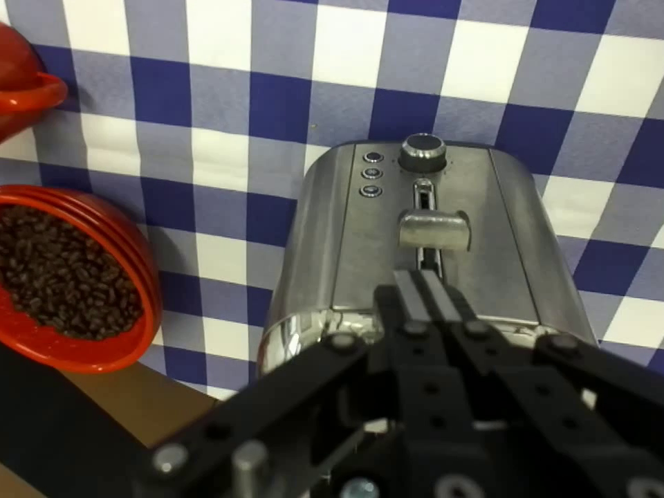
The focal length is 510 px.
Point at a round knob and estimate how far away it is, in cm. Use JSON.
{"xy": [421, 158], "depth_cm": 27.9}
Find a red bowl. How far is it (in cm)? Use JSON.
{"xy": [74, 355], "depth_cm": 41.3}
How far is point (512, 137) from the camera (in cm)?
32.4
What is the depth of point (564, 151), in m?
0.324
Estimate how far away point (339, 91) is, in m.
0.324
